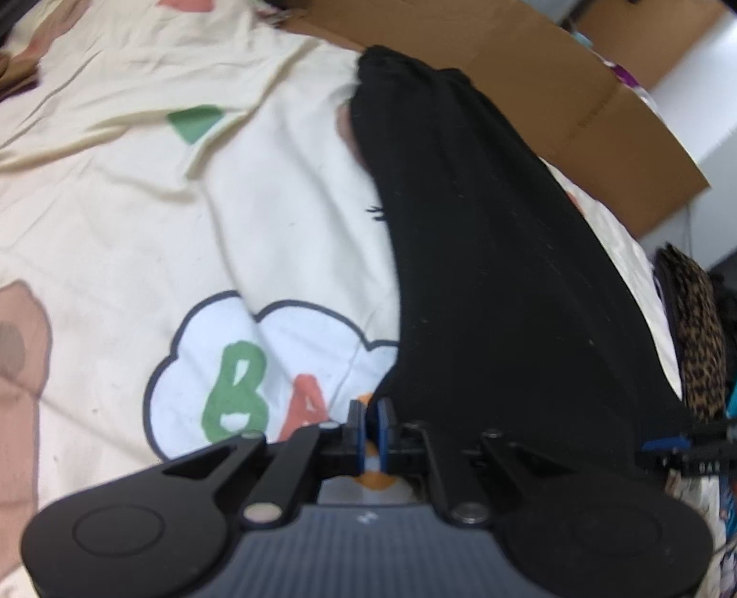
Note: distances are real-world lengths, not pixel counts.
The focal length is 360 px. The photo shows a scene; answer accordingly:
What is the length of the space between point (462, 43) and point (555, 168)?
26.2cm

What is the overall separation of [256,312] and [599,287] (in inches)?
11.77

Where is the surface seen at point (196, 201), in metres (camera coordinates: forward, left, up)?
(0.175, 0.096, 0.056)

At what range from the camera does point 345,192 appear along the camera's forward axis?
229 millimetres

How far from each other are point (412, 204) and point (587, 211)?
37.6 centimetres

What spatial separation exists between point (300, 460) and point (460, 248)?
0.179 meters

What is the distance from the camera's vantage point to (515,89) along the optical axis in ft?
1.474

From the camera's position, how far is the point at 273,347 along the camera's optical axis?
0.155 meters

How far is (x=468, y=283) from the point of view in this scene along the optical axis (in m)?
0.209

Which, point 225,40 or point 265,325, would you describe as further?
point 225,40

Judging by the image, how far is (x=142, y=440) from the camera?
0.111 meters

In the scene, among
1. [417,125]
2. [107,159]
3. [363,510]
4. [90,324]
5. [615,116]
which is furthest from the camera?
[615,116]

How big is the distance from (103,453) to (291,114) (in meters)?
0.264

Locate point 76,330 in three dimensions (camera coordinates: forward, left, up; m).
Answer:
(0.118, 0.134, -0.012)

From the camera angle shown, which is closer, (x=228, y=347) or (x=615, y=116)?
(x=228, y=347)

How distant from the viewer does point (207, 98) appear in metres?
0.218

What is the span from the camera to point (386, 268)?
0.210 metres

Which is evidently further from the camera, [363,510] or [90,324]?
[90,324]

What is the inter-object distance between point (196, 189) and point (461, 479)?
0.632 ft

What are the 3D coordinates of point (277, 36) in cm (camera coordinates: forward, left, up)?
(31.6, 10.6, 31.2)

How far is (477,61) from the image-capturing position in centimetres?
44.3

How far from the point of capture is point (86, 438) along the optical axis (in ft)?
0.324

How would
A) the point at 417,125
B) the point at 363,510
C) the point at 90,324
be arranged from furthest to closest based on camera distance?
the point at 417,125 → the point at 90,324 → the point at 363,510
